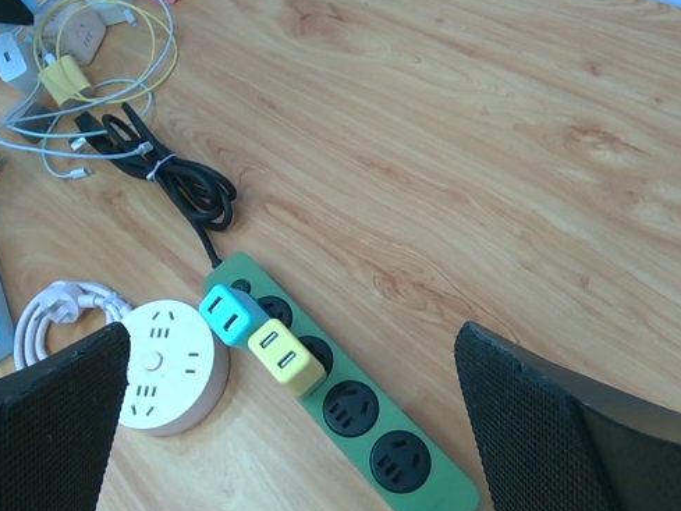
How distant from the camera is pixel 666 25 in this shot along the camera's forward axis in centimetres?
47.0

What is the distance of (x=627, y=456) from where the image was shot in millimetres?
77

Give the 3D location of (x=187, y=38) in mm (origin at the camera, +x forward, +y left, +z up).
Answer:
(602, 174, 246)

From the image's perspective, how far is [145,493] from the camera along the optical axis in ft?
1.24

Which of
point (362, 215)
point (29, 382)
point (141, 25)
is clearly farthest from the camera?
point (141, 25)

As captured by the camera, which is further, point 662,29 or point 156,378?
point 662,29

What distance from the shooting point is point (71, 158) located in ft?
1.83

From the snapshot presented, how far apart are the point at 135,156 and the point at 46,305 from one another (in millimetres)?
160

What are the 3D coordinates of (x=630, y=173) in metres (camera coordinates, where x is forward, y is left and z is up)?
(0.416, -0.214, 0.061)

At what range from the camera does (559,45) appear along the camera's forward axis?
485 mm

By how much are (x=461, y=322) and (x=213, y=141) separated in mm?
294

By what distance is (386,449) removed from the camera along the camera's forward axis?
33.1cm

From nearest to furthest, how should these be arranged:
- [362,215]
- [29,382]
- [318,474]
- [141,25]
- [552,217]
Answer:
1. [29,382]
2. [318,474]
3. [552,217]
4. [362,215]
5. [141,25]

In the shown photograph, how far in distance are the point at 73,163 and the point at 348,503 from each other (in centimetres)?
43.8

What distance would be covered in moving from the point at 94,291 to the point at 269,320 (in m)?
0.20

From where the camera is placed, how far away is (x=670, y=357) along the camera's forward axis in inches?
13.88

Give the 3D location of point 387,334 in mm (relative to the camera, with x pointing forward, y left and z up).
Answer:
(396, -34, -58)

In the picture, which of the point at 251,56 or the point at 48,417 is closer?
the point at 48,417

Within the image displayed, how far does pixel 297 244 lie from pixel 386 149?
114 millimetres

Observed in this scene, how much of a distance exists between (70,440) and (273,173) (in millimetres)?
398

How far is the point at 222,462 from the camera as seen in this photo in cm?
37.7

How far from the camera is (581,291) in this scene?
383 millimetres

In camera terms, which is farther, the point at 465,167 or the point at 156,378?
the point at 465,167
